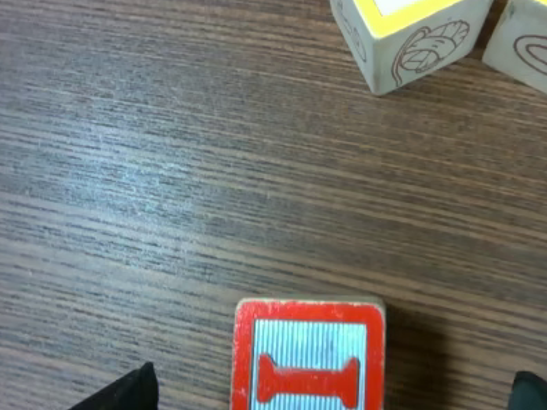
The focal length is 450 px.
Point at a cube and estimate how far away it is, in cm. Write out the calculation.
Position in the image: (307, 341)
Endpoints: (233, 375), (383, 380)
Apparent size = √((383 - 233)² + (380 - 375)²) = 150 px
Real size ≈ 2.9 cm
Distance from the camera = focal length × real size / apparent size = 450 × 2.9 / 150 = 8.7 cm
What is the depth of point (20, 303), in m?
0.126
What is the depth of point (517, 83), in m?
0.118
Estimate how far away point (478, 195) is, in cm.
11.7
